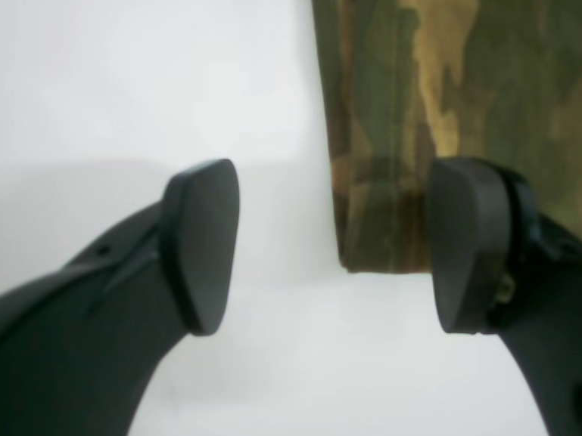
Depth to the spot at (194, 44), please. Approximately 148 millimetres
Compute the depth of the spot at (450, 100) in camera coordinates. Approximately 121 millimetres
Does the spot at (94, 63) lie beyond 300 millimetres of the camera? True or false? False
Of the spot at (319, 40) and the spot at (266, 365), which one is farther from the camera? The spot at (266, 365)
Estimate the true distance between the spot at (94, 63) and the spot at (319, 40). Approximately 85 millimetres
What's the z-distance of the spot at (525, 47) from the camera? Approximately 118 millimetres
Could you check if the spot at (532, 63) is closer to the camera than 50 millimetres? True or false? False
